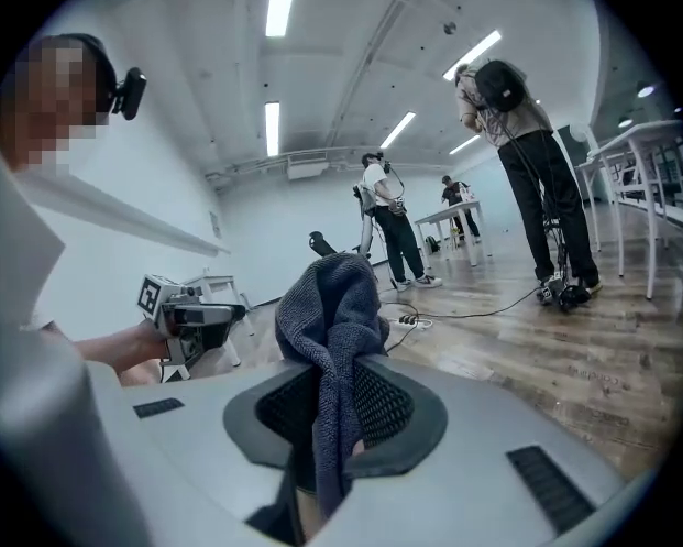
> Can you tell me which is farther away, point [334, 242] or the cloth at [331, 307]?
point [334, 242]
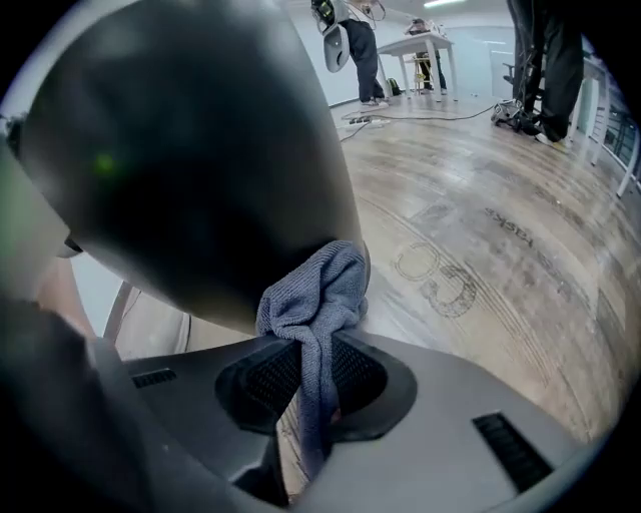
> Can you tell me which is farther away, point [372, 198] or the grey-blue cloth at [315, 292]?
point [372, 198]
